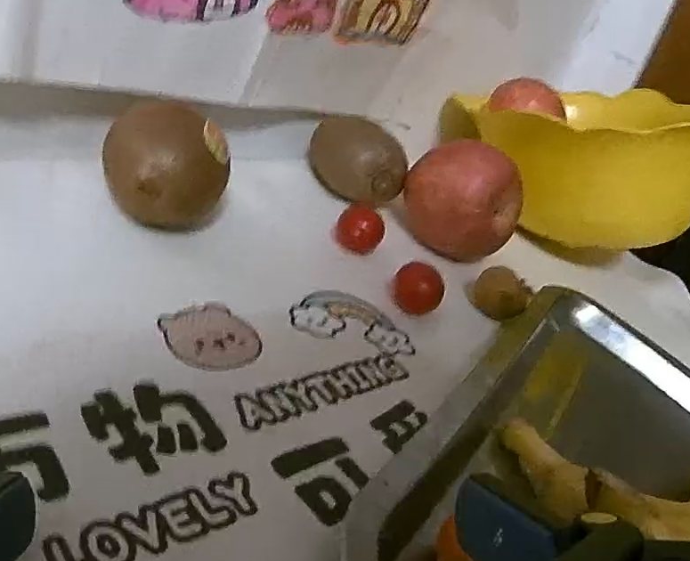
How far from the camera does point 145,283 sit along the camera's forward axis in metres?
0.247

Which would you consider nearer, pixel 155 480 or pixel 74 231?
pixel 155 480

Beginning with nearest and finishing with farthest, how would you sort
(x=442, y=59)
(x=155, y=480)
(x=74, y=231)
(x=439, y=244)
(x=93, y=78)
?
1. (x=155, y=480)
2. (x=74, y=231)
3. (x=93, y=78)
4. (x=439, y=244)
5. (x=442, y=59)

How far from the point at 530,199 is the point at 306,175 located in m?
0.162

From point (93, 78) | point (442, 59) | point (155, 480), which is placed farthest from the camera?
point (442, 59)

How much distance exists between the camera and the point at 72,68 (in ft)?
0.879

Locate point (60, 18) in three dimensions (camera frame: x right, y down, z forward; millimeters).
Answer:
(-119, -117, 252)

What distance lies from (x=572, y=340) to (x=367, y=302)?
141 mm

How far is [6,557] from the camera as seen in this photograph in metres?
0.109

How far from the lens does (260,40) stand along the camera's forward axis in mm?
332

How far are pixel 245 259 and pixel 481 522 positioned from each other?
0.190m

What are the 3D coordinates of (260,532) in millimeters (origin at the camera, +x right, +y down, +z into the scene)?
(-23, 71, 177)

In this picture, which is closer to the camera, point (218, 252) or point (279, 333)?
point (279, 333)

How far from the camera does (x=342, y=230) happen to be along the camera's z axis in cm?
33.8

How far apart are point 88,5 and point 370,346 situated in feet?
0.638

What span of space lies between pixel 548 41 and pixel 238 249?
0.416 m

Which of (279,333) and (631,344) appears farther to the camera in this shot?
(631,344)

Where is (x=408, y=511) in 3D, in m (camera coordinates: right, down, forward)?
(0.021, 0.070, 0.194)

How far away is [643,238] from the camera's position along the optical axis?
0.438 m

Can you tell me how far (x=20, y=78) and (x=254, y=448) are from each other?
0.183m

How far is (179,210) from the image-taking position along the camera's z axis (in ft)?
0.874

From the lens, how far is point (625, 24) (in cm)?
58.6

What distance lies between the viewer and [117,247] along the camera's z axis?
0.258 metres
